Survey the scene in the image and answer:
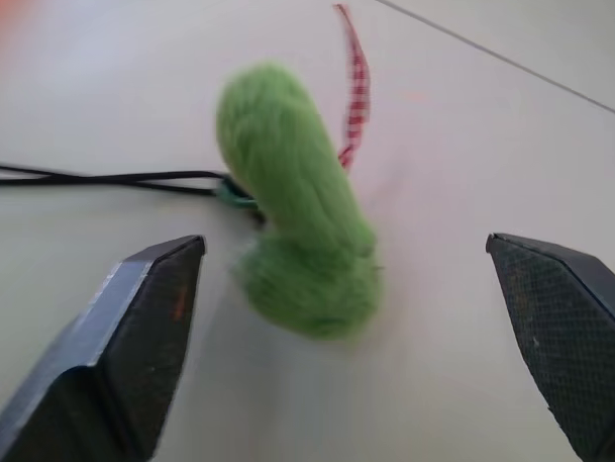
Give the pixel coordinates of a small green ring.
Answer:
[232,196]

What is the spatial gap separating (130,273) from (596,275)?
0.083m

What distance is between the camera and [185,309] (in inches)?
3.39

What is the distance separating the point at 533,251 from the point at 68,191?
13.4cm

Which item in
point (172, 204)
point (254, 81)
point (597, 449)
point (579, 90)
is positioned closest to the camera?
point (597, 449)

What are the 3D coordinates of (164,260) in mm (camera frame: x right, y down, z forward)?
(-28, 6, 78)

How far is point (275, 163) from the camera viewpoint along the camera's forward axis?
88mm

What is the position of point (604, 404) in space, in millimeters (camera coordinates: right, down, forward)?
(46, 27, 62)

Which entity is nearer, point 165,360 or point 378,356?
point 165,360

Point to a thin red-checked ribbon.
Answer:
(353, 80)

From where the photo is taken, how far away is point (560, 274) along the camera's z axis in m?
0.073

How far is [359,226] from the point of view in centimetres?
10.0

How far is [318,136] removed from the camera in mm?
92

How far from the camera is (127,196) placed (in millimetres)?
131

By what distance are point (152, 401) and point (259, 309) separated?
0.120 ft

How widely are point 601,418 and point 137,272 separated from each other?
0.265 feet

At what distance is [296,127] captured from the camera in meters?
0.087

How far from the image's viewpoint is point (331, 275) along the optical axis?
0.325 feet

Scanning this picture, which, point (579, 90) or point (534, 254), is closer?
point (534, 254)
